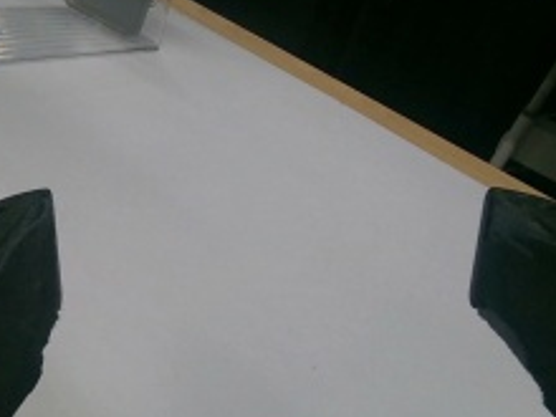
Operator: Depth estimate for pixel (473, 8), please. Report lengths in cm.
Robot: 193.1 cm
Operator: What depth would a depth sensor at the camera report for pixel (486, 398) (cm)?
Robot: 25.5 cm
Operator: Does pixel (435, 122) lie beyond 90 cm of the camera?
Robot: yes
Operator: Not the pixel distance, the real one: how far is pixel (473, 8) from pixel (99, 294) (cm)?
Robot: 199.2 cm
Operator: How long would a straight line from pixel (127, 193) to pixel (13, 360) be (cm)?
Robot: 22.3 cm
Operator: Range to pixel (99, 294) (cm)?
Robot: 22.8 cm
